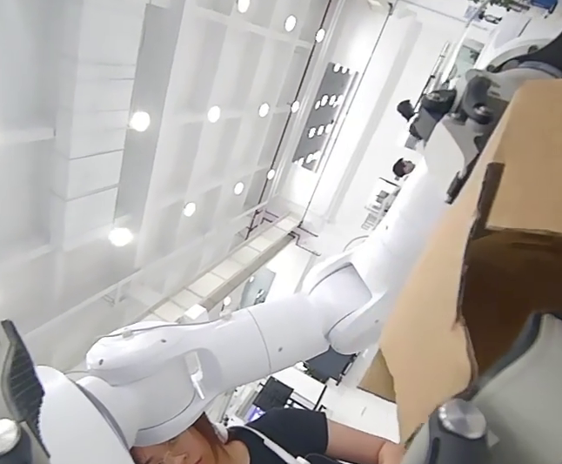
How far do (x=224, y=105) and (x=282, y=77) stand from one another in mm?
1324

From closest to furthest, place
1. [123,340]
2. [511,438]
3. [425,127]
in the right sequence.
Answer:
1. [511,438]
2. [425,127]
3. [123,340]

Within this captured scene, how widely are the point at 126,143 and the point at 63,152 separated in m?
0.857

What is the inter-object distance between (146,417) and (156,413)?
1.1 centimetres

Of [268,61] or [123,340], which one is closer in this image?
[123,340]

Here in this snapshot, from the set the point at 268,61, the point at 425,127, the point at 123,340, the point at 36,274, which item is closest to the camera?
the point at 425,127

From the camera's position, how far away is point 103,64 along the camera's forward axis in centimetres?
414.4

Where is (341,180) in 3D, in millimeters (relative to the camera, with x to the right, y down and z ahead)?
(896, -793, 6935)

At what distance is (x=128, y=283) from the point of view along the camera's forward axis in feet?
17.829

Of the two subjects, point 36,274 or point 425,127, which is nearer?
point 425,127

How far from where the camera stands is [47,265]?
4462mm

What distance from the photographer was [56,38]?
3.897 metres

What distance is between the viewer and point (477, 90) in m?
0.226

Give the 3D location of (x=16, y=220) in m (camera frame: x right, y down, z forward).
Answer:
(-2.748, -0.130, 4.108)

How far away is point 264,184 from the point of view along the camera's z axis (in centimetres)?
731.4

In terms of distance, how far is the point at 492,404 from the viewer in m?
0.082

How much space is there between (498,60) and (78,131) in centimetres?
452.0

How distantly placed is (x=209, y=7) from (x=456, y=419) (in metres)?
5.750

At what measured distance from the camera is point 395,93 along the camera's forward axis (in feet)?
21.648

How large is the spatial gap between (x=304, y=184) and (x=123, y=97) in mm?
3446

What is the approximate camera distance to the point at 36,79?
3859 mm

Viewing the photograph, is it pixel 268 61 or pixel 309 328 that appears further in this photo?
pixel 268 61

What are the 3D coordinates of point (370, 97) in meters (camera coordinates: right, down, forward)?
(1.286, -2.009, 6.729)
